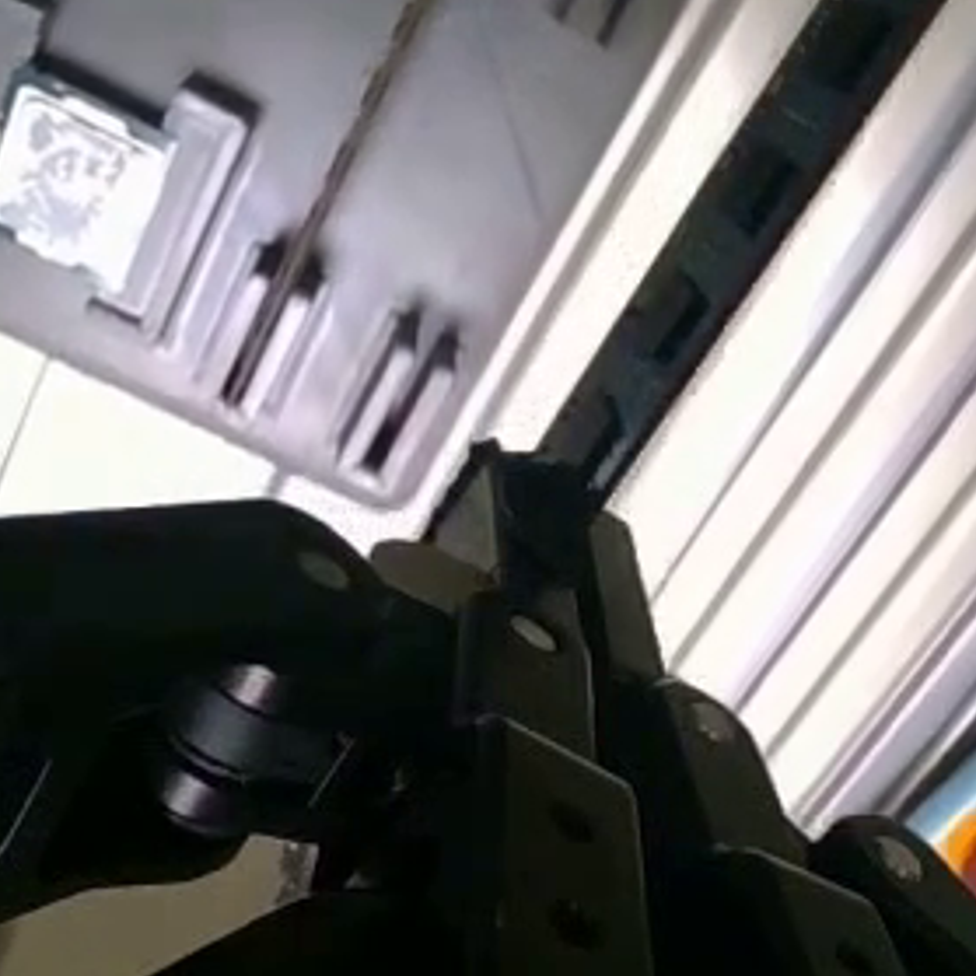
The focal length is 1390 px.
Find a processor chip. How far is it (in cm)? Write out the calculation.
Position in the image: (75, 173)
Endpoints: (38, 257), (103, 110)
Size in pixels = √((103 − 38)² + (257 − 110)²) = 161 px
Physical size ≈ 3.6 cm
Depth = focal length × physical size ÷ size in pixels = 1390 × 3.6 ÷ 161 = 31.1 cm
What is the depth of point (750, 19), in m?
0.31
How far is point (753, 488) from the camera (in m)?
0.36
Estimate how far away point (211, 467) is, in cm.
35.4
